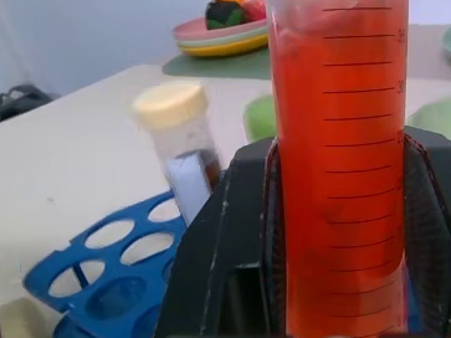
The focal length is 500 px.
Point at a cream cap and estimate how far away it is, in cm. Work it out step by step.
Pixel: (168, 105)
Endpoints: (138, 116), (204, 91)
Size in the image = √((204 − 138)² + (116 − 91)²) = 71 px
Physical size ≈ 3.2 cm
Depth = focal length × physical size ÷ size in the image = 500 × 3.2 ÷ 71 = 22.5 cm
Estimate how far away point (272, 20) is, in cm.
8.9
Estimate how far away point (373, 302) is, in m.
0.10
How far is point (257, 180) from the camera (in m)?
0.08
